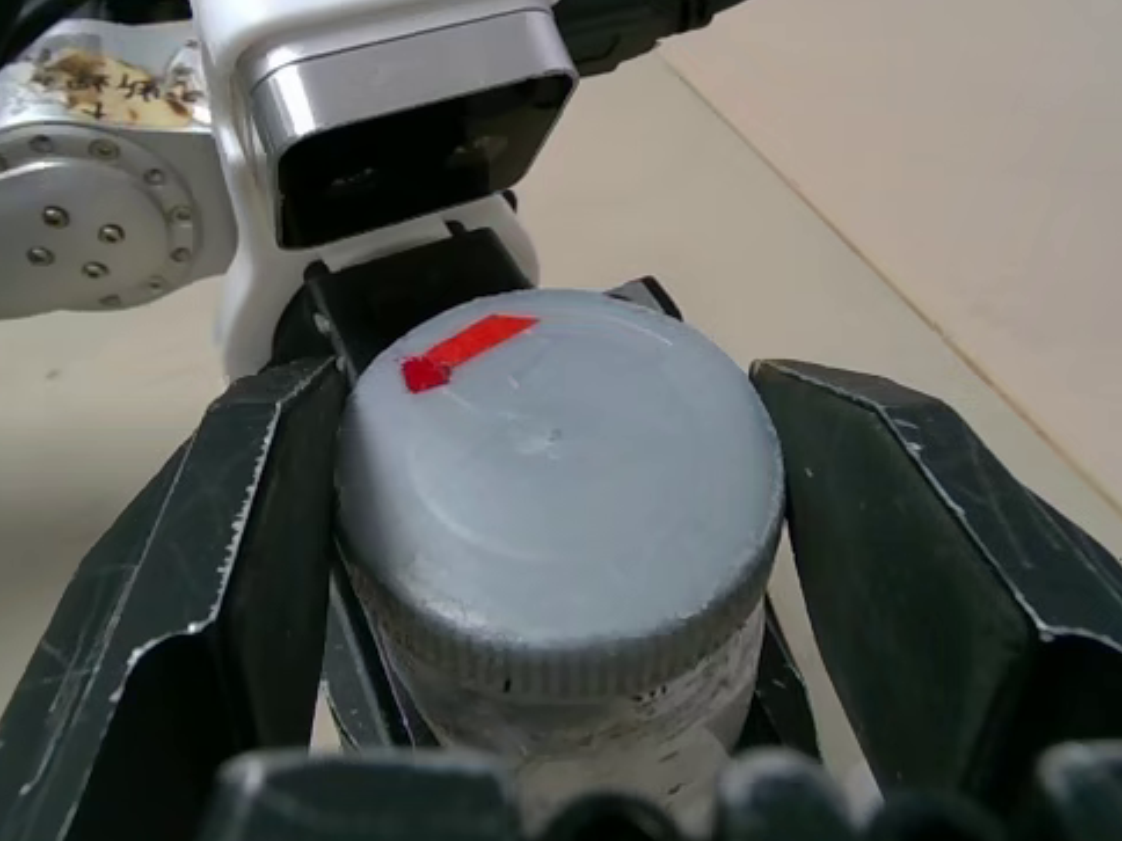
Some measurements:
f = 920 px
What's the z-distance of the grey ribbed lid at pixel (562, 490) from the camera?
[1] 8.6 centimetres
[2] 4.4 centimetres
1
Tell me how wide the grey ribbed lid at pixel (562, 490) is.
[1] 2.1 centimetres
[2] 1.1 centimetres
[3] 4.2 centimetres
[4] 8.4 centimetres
3
